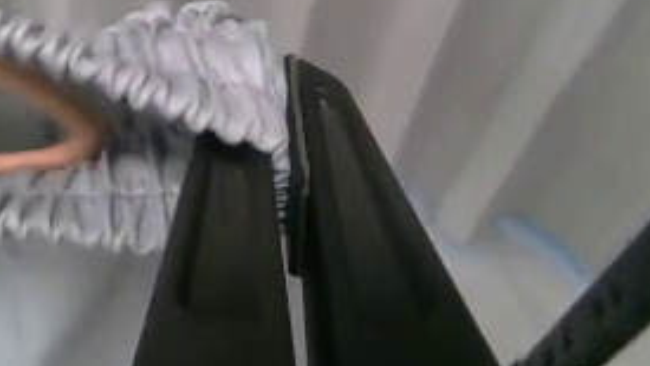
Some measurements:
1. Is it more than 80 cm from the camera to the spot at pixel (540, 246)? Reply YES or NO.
YES
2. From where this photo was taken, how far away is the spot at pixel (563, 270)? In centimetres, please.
around 136.8 cm
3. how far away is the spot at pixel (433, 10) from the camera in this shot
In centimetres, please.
around 104.9 cm
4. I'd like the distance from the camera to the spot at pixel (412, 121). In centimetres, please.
around 115.3 cm
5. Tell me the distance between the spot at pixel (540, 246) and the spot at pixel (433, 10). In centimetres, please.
around 51.5 cm
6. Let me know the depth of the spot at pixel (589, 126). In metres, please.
around 1.166 m
